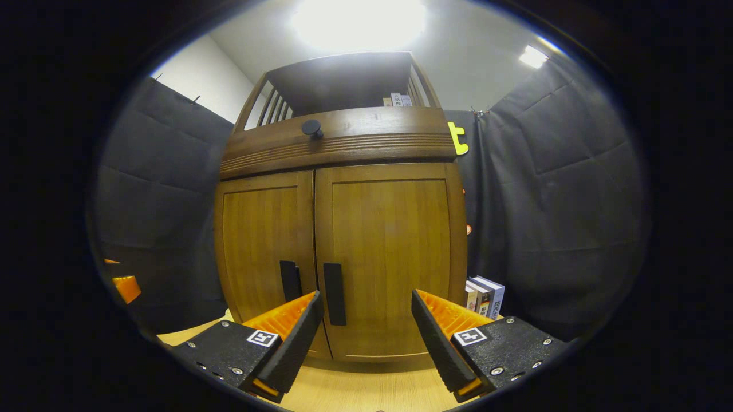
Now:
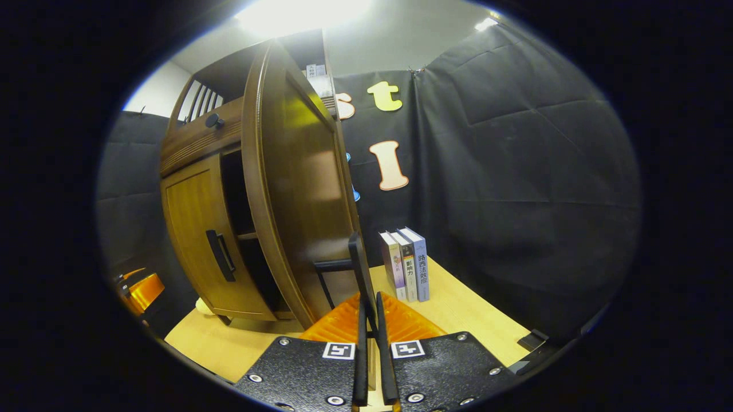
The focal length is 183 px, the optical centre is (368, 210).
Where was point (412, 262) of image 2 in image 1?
[487, 308]
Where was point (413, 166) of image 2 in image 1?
[477, 215]
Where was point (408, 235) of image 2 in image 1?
[485, 283]
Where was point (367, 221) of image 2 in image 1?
hidden
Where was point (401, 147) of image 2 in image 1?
[467, 194]
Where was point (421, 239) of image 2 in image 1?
[501, 287]
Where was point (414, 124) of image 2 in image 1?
[479, 171]
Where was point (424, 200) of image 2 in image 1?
[482, 249]
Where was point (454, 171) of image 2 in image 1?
[520, 220]
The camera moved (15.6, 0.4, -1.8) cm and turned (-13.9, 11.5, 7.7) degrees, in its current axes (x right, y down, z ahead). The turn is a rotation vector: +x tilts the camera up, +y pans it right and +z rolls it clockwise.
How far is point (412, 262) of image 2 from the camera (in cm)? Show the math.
In image 1: (487, 308)
Lens distortion: too large to triangulate
Estimated depth ≈ 50.7 cm
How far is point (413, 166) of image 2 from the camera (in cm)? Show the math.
In image 1: (477, 215)
Lens distortion: too large to triangulate
Estimated depth ≈ 104.2 cm
